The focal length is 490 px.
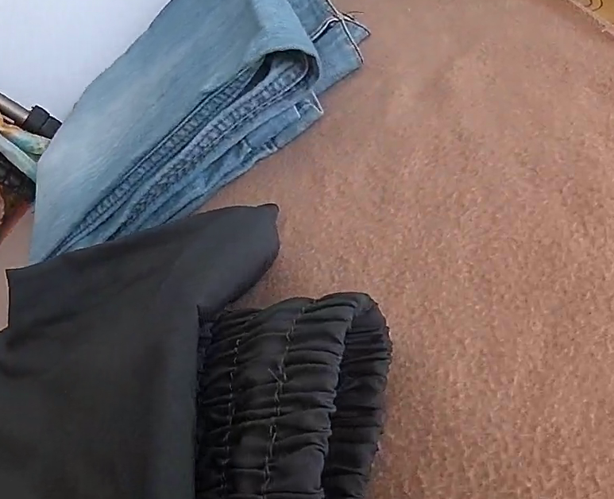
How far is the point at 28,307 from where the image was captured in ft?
0.719

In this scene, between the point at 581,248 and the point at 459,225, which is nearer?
the point at 581,248

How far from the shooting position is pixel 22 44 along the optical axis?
41.9 cm

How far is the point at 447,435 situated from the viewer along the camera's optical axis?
120 mm

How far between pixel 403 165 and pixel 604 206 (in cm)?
7.9

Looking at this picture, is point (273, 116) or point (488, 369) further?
point (273, 116)

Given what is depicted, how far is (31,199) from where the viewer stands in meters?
0.456

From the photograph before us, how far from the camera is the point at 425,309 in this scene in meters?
0.148

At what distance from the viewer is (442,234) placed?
0.526ft

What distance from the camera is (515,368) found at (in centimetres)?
12.1

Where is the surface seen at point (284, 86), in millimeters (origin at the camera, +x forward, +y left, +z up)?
(229, 9, 80)

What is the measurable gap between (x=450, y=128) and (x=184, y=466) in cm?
15.7

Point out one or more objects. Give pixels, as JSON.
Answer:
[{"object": "black pants", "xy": [110, 438]}]

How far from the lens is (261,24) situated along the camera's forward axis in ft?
0.751

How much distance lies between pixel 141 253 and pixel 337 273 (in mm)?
85

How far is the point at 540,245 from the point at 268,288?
10.2 centimetres

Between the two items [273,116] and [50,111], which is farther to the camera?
[50,111]

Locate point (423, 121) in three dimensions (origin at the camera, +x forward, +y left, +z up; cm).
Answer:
(19.7, -4.8, 5.6)
